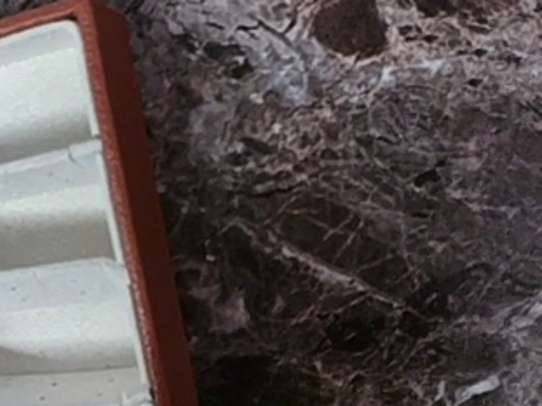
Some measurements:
What's the camera's distance to the point at <234, 175>?
Options: 2 in | 5 in
5 in
If I drew a straight line from the point at <494, 67> to the point at <340, 359>, how long would it be?
Options: 3 in | 2 in | 4 in
3 in
I'd like the distance from the camera to the point at <494, 67>.
Options: 5 in | 3 in
5 in
Less than 10 in between the lens and the point at <35, 126>?
Options: Yes | No
Yes
How far off is the point at <234, 175> from the point at <35, 126>?
Options: 2 in | 3 in
2 in
Between the point at <82, 131> and the point at <286, 354>, how far is it? Round it.
3 in
